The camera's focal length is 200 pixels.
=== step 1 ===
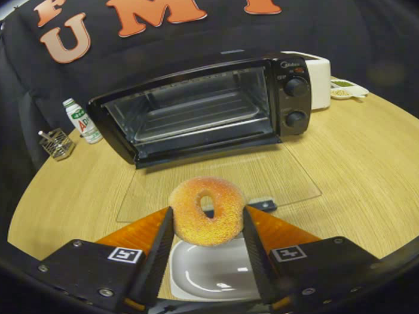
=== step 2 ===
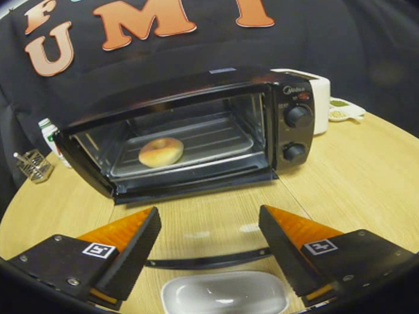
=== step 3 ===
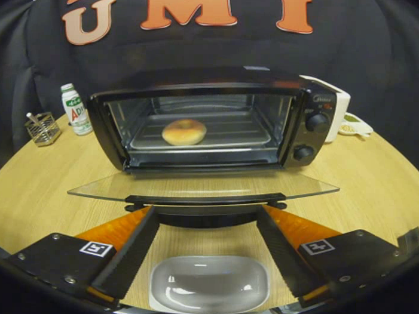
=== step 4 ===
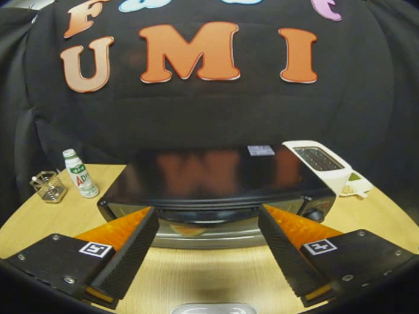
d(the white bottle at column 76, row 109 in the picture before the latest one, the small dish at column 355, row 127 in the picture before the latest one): 87 centimetres
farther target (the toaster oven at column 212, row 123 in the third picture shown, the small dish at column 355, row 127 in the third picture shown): The small dish
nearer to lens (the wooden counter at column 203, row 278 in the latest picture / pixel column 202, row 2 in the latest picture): The wooden counter at column 203, row 278 in the latest picture
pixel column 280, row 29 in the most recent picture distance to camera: 67 centimetres
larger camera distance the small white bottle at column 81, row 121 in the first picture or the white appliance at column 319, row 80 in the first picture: The small white bottle
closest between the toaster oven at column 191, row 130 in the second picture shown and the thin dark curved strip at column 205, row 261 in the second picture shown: The thin dark curved strip
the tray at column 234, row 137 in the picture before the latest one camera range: 34 centimetres
